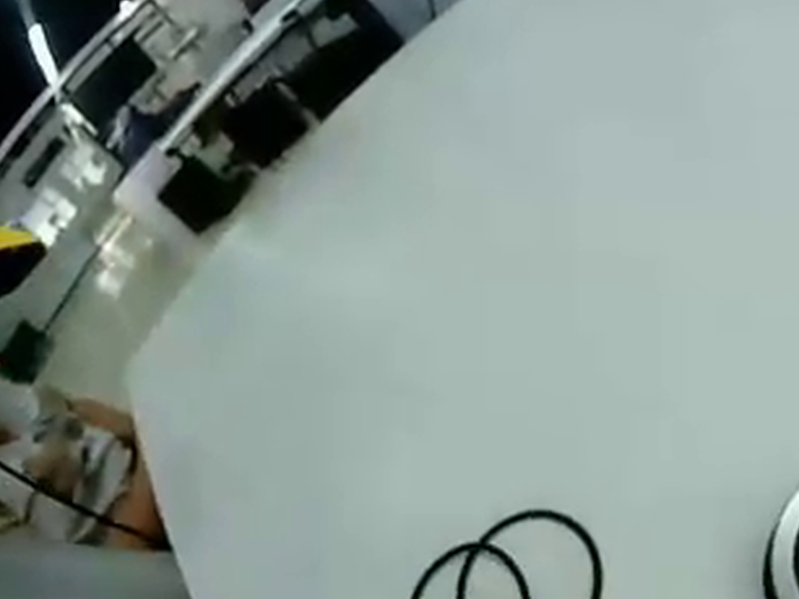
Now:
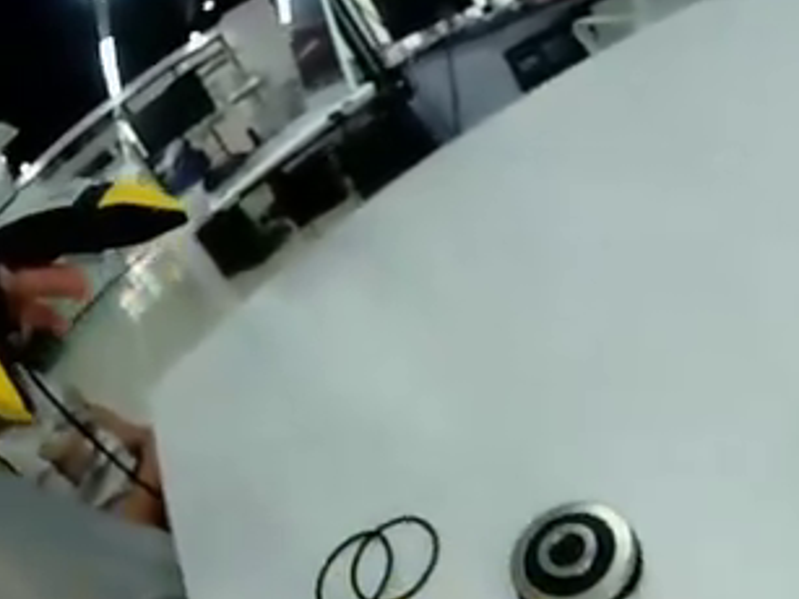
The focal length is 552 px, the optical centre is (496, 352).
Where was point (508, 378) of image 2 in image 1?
[619, 273]
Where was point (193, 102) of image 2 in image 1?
[134, 67]
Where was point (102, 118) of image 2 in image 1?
[45, 107]
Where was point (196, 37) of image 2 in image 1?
[126, 5]
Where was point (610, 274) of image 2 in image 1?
[710, 122]
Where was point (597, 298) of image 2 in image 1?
[707, 152]
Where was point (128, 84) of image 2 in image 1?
[65, 67]
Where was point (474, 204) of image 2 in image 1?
[481, 75]
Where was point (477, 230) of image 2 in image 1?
[496, 101]
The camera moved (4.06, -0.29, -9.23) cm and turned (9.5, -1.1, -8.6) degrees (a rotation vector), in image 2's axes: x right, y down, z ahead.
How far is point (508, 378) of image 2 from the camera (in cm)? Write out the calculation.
Match in image 1: (619, 273)
Lens distortion: small
With the camera's turn undone = (619, 273) rotated by (-9.5, 1.1, 8.6) degrees = (633, 385)
Shift in x = 633 - 508 = 125 px
Pixels from centre = 633 - 496 = 137 px
Depth = (focal length × move right - pixels from centre × move ahead) / shift = (552 × 4.06 - 137 × (-9.23)) / 125 = (2241.12 - (-1264.51)) / 125 = 3505.63 / 125 = 28.0 cm
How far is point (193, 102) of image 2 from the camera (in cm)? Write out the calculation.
Match in image 1: (134, 67)
Lens distortion: too large to triangulate
Depth ≈ 287.7 cm
